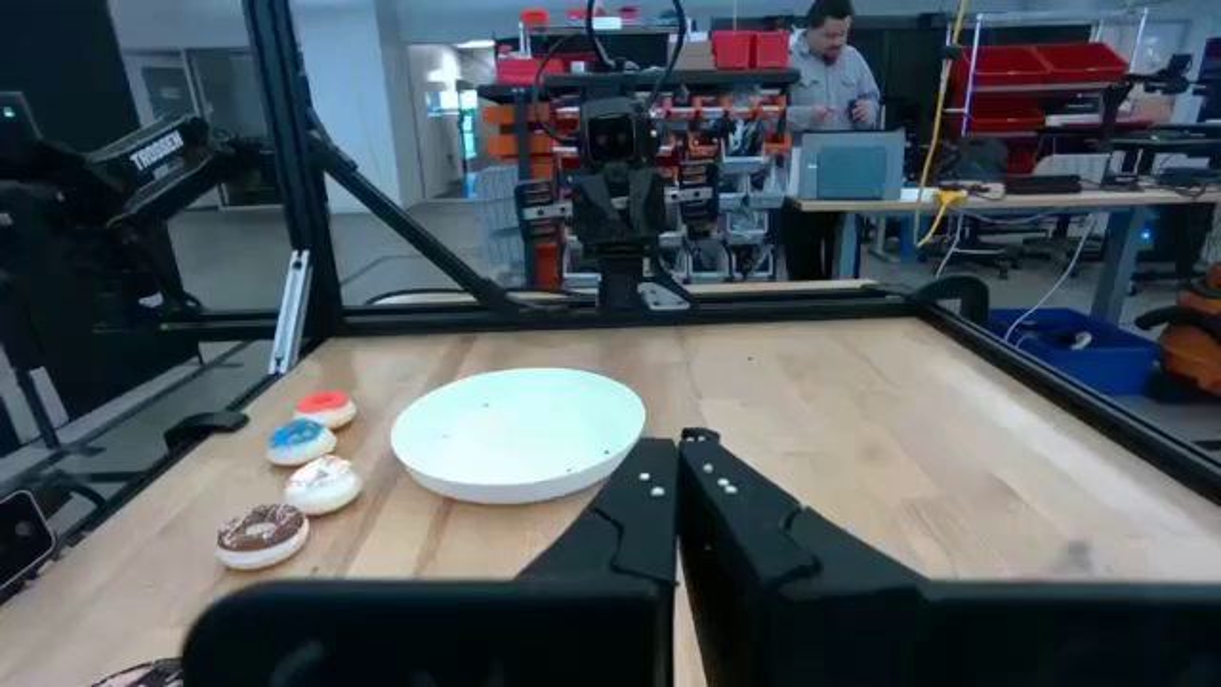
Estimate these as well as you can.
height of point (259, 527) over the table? Point (259, 527) is 17 millimeters above the table.
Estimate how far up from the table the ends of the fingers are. The fingertips are 184 millimeters off the table.
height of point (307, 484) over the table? Point (307, 484) is 18 millimeters above the table.
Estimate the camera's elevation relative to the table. The camera is 241 millimeters above the table.
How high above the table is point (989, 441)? Point (989, 441) is 0 millimeters above the table.
